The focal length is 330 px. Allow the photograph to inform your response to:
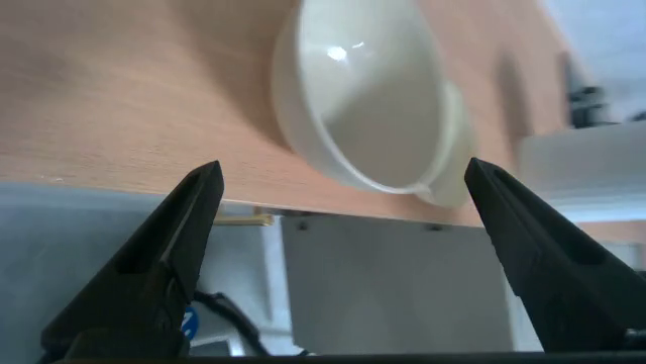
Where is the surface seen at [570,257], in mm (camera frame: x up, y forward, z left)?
(-19, 88, -69)

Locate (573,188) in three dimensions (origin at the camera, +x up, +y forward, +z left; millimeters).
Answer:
(1, 468, -373)

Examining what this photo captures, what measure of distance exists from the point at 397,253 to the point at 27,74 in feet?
2.119

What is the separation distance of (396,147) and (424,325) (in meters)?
0.514

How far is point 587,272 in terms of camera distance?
0.253ft

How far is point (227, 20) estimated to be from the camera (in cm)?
20.8

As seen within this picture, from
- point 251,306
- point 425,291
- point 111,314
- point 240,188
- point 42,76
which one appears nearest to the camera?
point 111,314

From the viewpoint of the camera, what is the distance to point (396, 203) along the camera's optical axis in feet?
1.078

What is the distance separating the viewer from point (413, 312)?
2.173ft

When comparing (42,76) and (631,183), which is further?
(631,183)

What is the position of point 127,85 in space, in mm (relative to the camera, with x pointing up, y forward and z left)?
(55, 172, 100)

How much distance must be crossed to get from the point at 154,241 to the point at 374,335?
29.78 inches

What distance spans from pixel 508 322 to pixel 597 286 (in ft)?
1.795

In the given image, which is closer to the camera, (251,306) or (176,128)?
(176,128)

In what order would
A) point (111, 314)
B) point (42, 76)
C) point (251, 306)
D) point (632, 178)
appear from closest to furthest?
point (111, 314) < point (42, 76) < point (632, 178) < point (251, 306)

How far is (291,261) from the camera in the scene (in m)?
1.006

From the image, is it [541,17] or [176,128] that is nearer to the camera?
[176,128]

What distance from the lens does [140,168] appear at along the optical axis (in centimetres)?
17.8

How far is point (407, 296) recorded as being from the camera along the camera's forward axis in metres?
0.671

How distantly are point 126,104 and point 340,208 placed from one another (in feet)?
0.567

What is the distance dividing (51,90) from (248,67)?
109mm

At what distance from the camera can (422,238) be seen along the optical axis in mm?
642

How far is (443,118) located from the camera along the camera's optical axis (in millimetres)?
250
